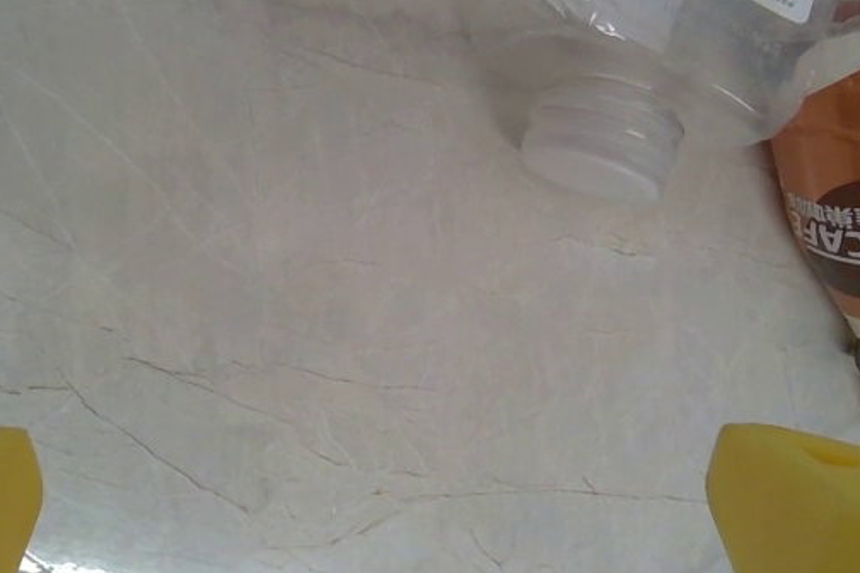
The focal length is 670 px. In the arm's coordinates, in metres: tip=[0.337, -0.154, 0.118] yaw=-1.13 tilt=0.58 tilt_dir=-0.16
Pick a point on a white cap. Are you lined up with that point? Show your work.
White cap: pixel (603, 138)
Going straight down, the gripper lands at: (249, 341)
Gap right in the image ≈ 0.085 m
Gap up in the image ≈ 0.054 m
Image right, in the arm's axes = (cos(yaw), sin(yaw)) = (cos(-1.13), sin(-1.13)) = (0.427, -0.904)
Image up, in the arm's axes = (-sin(yaw), cos(yaw)) = (0.904, 0.427)
Move = gap right × image right + gap up × image up = 0.085 × (0.427, -0.904) + 0.054 × (0.904, 0.427) = (0.085, -0.054) m
Goal = tip + move = (0.337, -0.154) + (0.085, -0.054) = (0.422, -0.208) m
Distance to move = √(0.085² + (-0.054)²) = 0.101 m
Lined up (within 0.02 m)? 0.101 ≥ 0.02, so no
